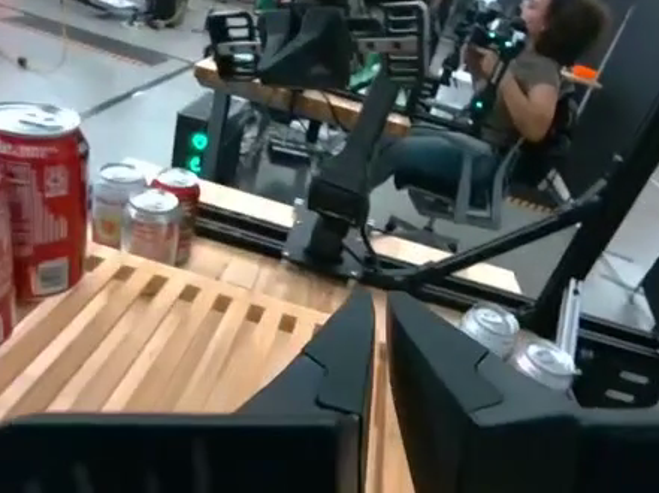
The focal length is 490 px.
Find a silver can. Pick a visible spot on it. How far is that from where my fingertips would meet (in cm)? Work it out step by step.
Where the fingertips would meet: at (382, 315), depth ~ 11.0 cm
Silver can: at (489, 323), depth ~ 55.4 cm
Ahead = object depth - fingertip depth = 55.4 - 11.0 = 44.4 cm
Right of the fingertips ~ 16.4 cm
Down from the fingertips ~ 8.7 cm
Straight-line distance = sqrt(ahead**2 + right**2 + down**2) = sqrt(44.4**2 + 16.4**2 + 8.7**2) = 48.1 cm
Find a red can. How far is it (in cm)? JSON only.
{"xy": [30, 130], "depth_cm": 27.8}
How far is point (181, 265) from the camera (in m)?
0.68
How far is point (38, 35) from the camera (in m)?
3.92
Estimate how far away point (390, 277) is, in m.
0.76
